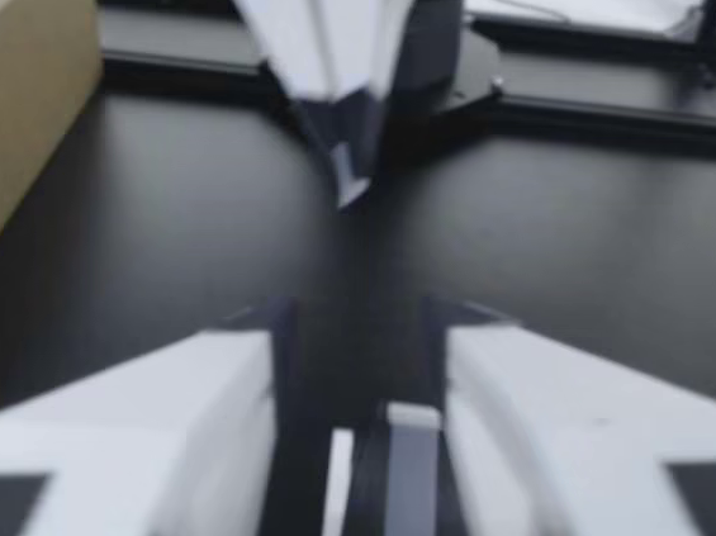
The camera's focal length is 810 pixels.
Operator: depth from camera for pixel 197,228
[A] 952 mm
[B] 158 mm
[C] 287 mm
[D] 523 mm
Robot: D
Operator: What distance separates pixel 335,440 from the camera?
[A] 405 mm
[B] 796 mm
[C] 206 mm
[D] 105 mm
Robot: A
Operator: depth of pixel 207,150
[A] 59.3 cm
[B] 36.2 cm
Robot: A
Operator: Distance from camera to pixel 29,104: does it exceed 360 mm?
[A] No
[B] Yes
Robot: B
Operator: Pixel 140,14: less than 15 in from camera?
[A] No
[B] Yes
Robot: A
